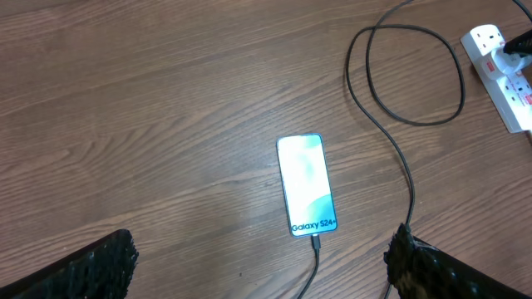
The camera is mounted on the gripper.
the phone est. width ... 0.075 m
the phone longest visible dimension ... 0.159 m
